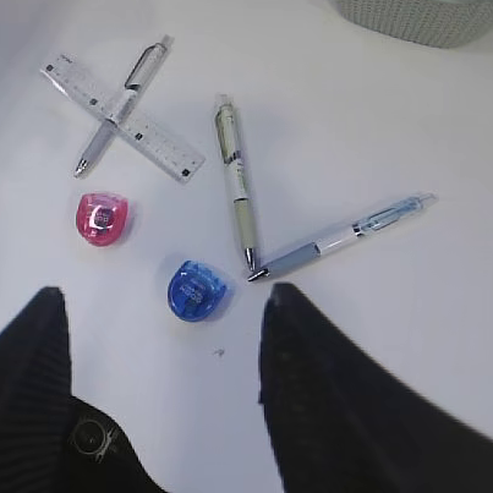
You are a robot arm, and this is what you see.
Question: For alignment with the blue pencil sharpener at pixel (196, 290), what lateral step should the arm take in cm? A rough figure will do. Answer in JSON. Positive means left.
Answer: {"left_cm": -3}

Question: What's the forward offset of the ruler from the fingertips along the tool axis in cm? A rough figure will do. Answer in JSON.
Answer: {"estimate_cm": 41}

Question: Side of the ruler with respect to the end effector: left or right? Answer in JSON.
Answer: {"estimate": "left"}

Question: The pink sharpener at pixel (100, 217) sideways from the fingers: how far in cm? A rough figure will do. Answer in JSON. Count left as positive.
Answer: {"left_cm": 4}

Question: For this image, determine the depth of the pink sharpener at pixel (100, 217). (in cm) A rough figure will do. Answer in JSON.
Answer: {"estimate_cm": 46}

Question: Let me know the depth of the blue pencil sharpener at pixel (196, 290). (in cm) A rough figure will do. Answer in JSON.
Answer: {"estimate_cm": 43}

